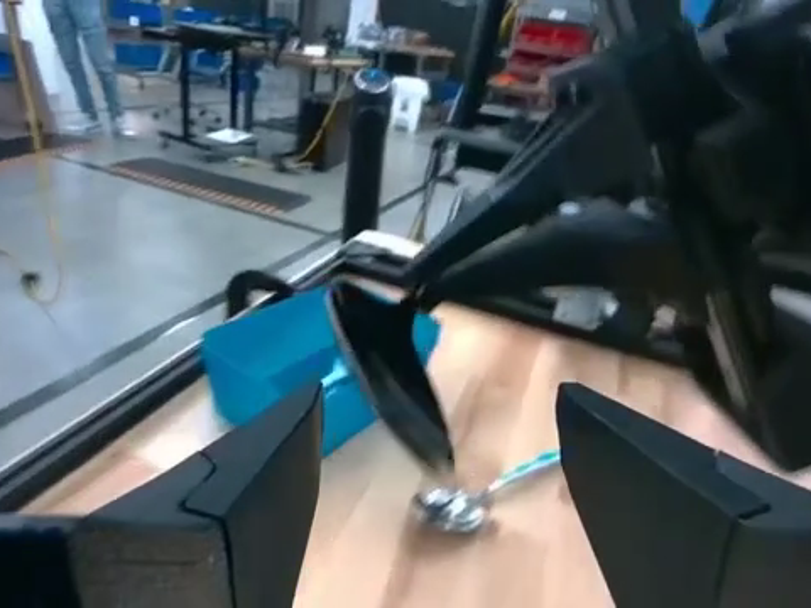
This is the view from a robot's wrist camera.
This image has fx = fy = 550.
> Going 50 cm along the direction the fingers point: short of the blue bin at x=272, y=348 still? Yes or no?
No.
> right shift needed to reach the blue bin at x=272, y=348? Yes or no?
No.
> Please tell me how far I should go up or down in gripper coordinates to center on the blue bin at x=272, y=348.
14.7 cm down.
